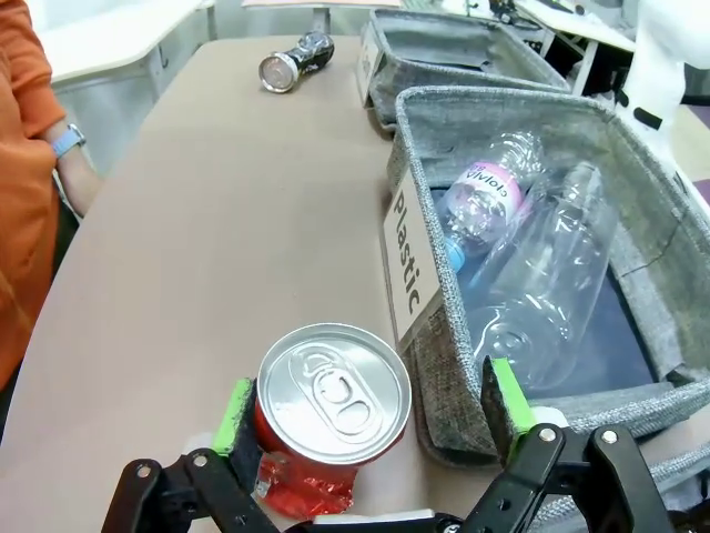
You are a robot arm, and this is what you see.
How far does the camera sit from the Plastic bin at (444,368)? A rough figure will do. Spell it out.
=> Nineteen centimetres.
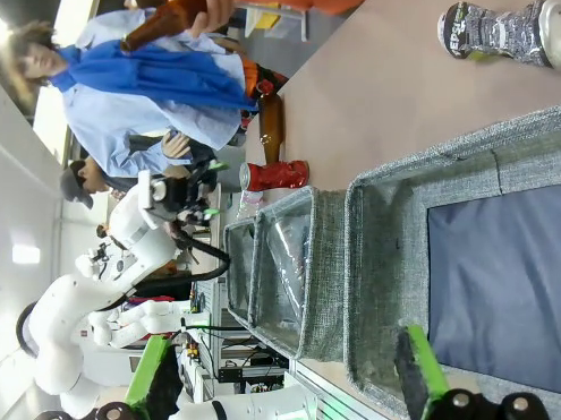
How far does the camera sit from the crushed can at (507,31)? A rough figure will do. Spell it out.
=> Twenty-seven centimetres.
